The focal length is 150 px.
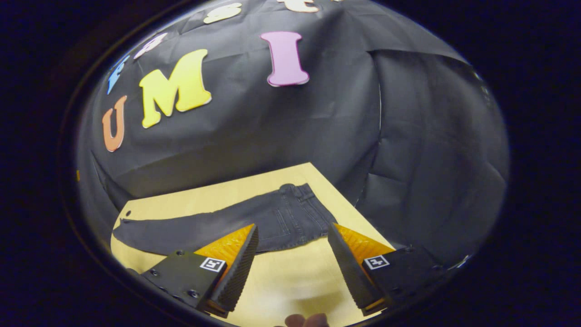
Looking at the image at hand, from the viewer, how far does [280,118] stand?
1.721ft

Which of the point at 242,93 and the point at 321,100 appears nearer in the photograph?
the point at 242,93

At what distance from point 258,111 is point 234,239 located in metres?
0.488

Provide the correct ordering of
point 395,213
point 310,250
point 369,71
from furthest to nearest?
point 395,213, point 369,71, point 310,250

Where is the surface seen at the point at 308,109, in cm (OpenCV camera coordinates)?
(7.0, -26.5, 53.9)

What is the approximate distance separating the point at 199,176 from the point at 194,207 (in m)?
0.172

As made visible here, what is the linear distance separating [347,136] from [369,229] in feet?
1.594

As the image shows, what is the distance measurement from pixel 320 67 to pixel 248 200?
2.061 feet

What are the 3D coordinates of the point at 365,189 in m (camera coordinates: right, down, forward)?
(0.465, 0.156, 0.819)

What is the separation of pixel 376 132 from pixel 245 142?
2.066ft

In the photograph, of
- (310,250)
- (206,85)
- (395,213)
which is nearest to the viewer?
(310,250)

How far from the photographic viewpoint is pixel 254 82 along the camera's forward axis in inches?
16.60

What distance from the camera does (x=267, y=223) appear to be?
0.313 meters

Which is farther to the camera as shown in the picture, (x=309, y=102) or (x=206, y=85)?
(x=309, y=102)

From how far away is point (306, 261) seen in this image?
0.226 m

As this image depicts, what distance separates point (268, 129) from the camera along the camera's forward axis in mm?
532

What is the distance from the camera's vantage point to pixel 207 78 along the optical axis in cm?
36.0

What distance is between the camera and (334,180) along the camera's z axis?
2.313 ft

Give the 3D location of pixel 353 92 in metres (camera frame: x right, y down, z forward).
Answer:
(0.284, -0.385, 0.537)

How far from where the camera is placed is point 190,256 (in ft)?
0.199

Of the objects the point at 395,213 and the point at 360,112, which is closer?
the point at 360,112

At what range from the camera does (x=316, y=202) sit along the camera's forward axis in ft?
1.187

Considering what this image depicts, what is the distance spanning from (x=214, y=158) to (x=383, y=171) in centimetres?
84.5
